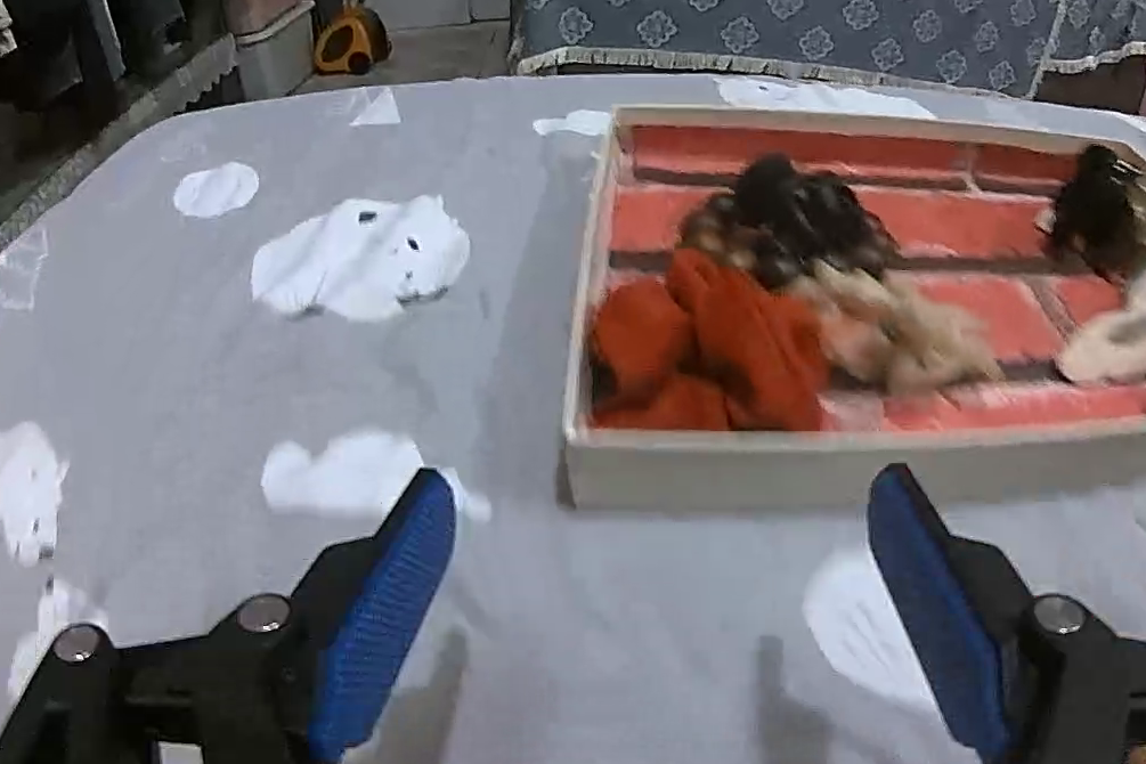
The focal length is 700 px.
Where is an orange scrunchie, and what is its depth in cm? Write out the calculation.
Position in the image: (697, 347)
Endpoints: (590, 340), (819, 340)
Apparent size = 819 - 590 = 229 px
True size ≈ 7.0 cm
Distance from the camera = focal length × true size / apparent size = 700 × 7.0 / 229 = 21.4 cm
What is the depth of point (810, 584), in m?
0.18
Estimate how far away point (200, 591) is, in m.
0.16
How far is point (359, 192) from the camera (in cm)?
35.3
